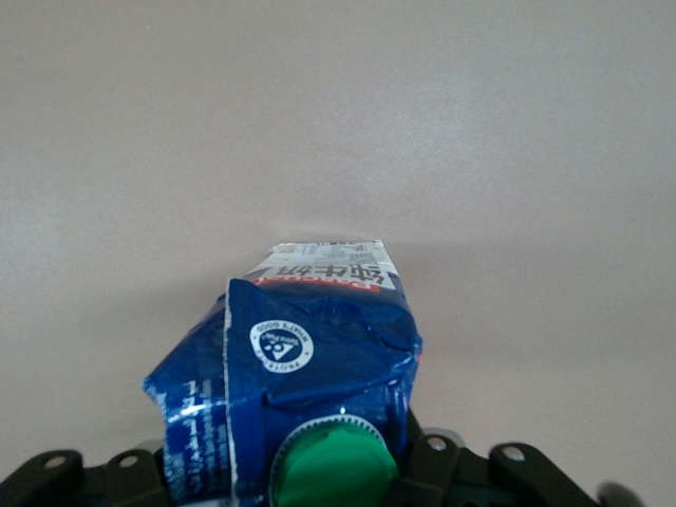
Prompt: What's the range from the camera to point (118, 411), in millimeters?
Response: Around 303 millimeters.

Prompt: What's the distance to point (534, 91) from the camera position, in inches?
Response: Around 10.5 inches.

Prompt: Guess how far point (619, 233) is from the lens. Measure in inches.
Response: Around 10.8 inches.

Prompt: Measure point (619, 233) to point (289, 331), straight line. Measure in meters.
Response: Around 0.259 meters.

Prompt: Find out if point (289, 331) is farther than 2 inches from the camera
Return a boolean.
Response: True

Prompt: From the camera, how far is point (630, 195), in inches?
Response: Around 10.7 inches.

